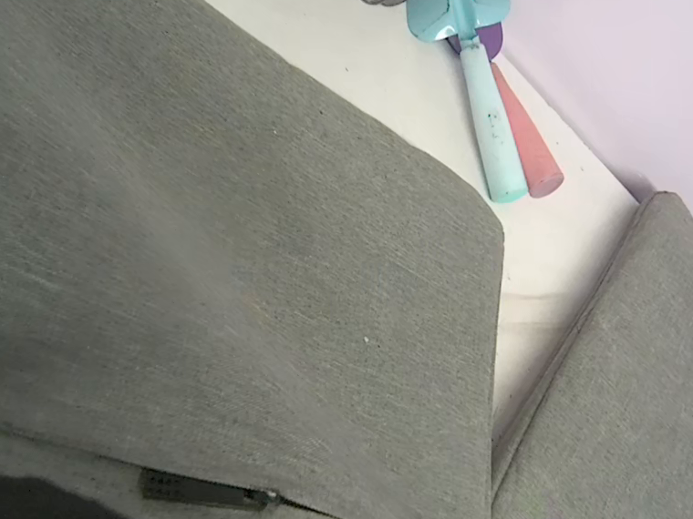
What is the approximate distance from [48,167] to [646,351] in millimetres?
368

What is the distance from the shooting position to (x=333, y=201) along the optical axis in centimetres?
30.0

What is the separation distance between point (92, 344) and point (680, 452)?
0.36 m

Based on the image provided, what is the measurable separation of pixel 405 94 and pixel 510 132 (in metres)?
0.08

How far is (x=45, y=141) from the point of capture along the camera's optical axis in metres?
0.23

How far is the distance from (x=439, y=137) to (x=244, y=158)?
0.19 metres

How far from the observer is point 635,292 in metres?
0.43

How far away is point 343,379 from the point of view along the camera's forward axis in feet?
0.89

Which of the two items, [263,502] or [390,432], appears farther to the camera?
[390,432]

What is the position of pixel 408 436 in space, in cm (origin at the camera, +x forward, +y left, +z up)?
(28.0, -2.9, -7.8)

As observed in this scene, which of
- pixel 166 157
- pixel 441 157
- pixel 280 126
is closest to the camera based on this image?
pixel 166 157

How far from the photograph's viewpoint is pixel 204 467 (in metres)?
0.22

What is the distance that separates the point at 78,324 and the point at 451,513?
0.590ft

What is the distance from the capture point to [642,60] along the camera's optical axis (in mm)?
510

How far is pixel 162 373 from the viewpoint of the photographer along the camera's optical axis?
219 millimetres

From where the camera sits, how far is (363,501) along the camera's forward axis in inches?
9.72

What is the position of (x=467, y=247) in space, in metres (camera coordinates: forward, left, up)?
(0.347, -0.070, 0.006)

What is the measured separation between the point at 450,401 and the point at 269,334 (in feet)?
0.34

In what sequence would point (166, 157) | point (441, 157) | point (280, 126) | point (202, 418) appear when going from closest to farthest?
point (202, 418) → point (166, 157) → point (280, 126) → point (441, 157)

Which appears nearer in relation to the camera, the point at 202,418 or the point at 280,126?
the point at 202,418

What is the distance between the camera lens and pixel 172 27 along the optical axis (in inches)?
11.10

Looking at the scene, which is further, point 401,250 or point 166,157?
point 401,250

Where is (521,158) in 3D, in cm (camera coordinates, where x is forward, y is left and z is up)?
(43.7, -12.6, 6.6)
